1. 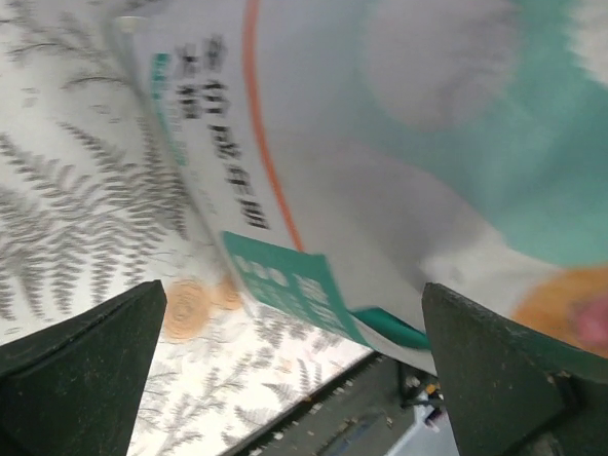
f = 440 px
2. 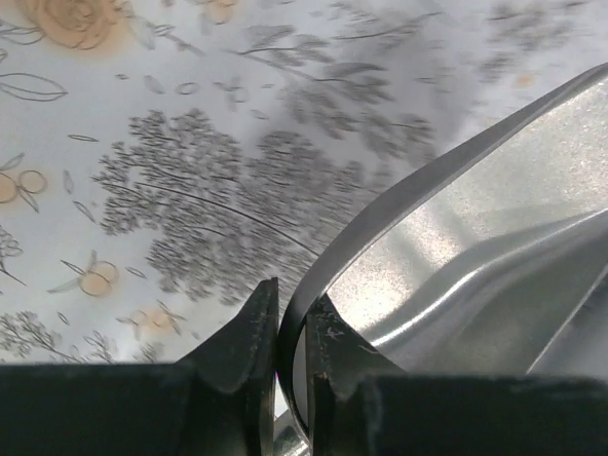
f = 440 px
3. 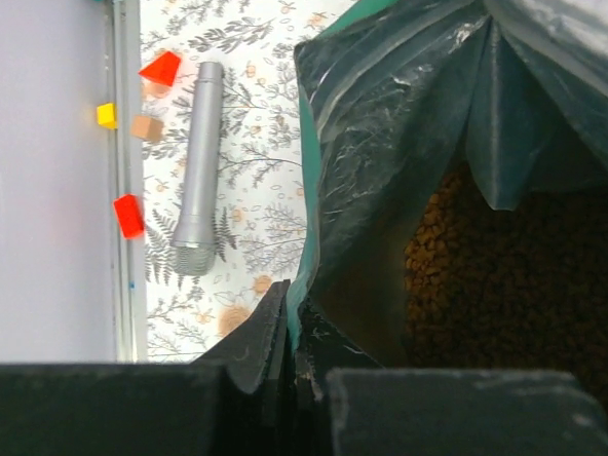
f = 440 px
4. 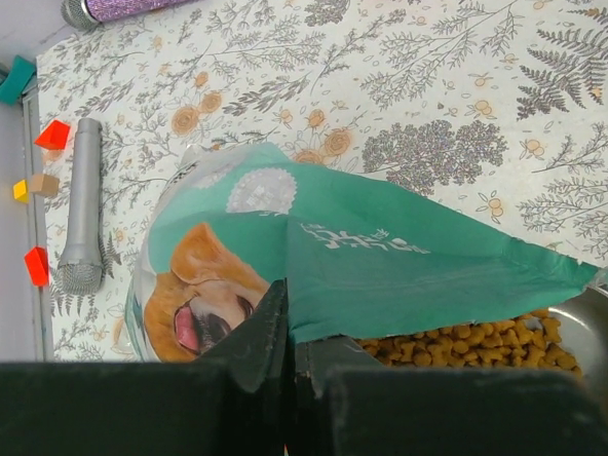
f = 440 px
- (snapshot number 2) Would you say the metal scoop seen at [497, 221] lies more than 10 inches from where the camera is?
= no
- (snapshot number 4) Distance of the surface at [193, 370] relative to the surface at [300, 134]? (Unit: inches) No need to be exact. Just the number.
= 18
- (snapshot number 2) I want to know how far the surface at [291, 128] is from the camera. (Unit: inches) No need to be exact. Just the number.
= 7
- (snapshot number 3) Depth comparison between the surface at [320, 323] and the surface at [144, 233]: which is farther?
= surface at [144, 233]
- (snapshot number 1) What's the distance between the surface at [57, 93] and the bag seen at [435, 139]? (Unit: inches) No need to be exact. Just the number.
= 7
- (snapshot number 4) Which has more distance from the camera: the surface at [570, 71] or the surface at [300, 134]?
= surface at [300, 134]
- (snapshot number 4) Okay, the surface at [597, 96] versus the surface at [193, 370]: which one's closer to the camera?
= surface at [193, 370]
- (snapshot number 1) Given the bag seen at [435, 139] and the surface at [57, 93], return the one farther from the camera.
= surface at [57, 93]
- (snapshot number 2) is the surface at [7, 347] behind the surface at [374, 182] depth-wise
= no
